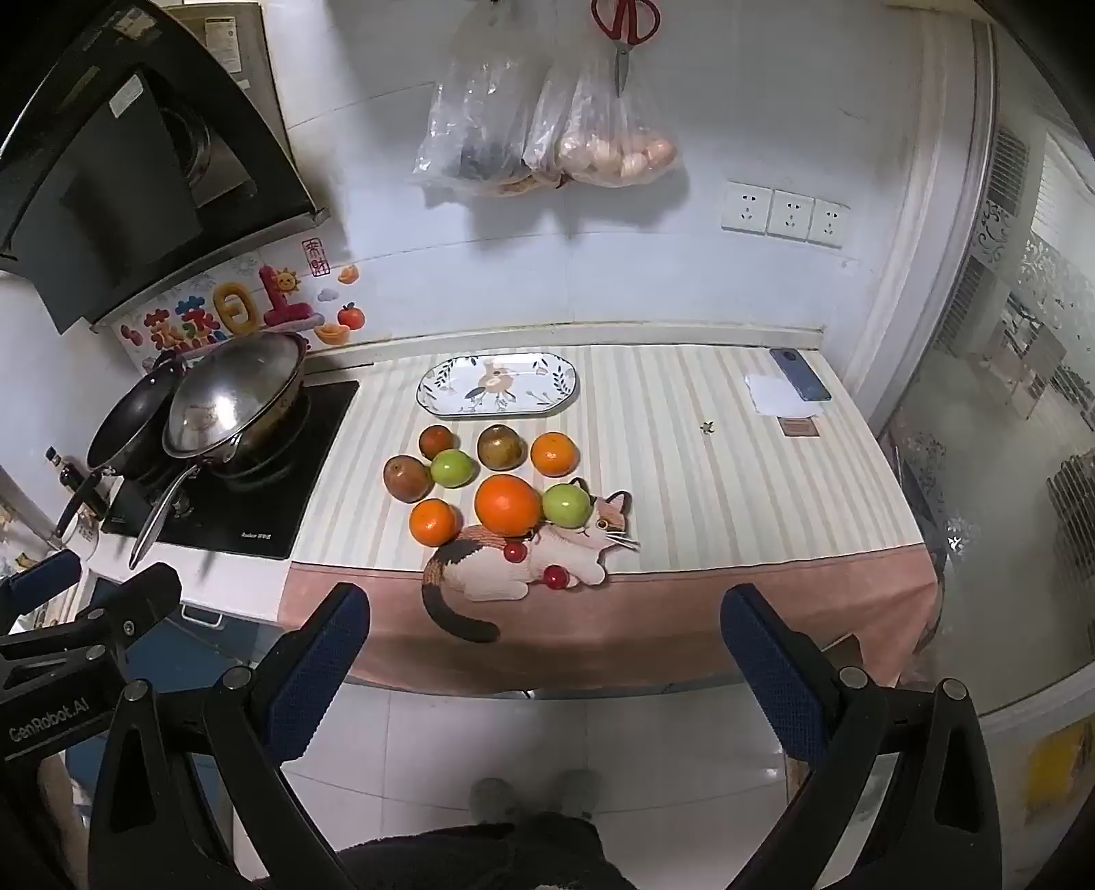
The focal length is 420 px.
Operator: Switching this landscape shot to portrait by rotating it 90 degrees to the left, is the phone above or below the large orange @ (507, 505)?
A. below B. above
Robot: B
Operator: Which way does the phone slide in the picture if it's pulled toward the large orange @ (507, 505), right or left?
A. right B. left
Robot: B
